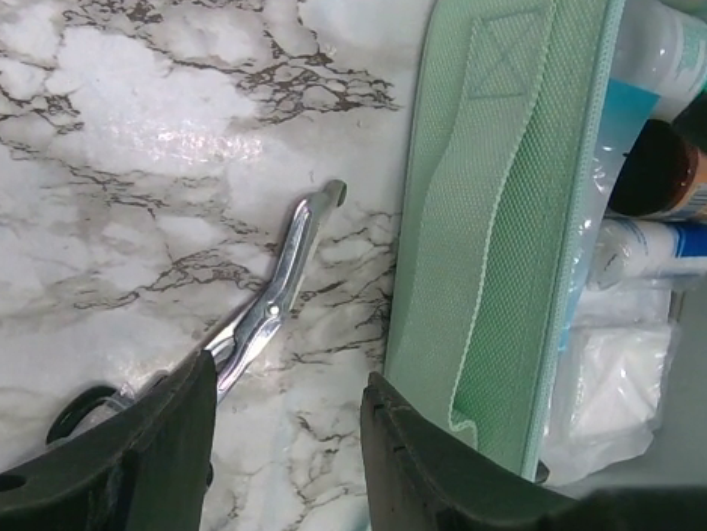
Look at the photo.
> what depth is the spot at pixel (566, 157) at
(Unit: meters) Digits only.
0.189
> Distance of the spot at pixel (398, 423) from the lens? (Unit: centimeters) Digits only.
10.4
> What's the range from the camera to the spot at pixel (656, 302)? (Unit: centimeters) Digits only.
35.2
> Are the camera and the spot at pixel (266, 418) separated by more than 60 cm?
no
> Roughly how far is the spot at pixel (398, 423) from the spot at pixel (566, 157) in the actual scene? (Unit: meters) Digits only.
0.119
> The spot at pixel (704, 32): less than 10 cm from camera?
no
